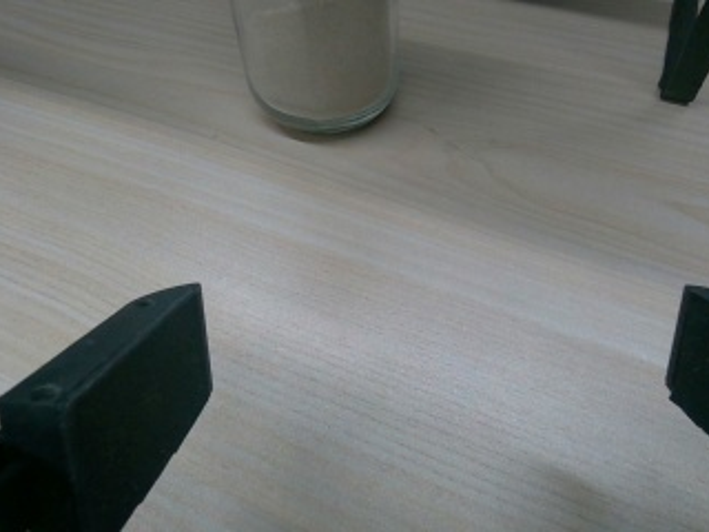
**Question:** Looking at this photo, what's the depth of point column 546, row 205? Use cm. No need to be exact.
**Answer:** Its depth is about 23 centimetres.

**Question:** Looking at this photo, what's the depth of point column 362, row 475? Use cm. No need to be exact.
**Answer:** Its depth is about 15 centimetres.

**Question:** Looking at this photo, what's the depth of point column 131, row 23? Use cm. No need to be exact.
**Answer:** Its depth is about 36 centimetres.

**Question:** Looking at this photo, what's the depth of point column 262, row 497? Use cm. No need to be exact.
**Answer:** Its depth is about 15 centimetres.

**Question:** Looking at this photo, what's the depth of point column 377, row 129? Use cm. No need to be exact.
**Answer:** Its depth is about 27 centimetres.

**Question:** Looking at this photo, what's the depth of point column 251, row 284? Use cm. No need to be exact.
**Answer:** Its depth is about 20 centimetres.

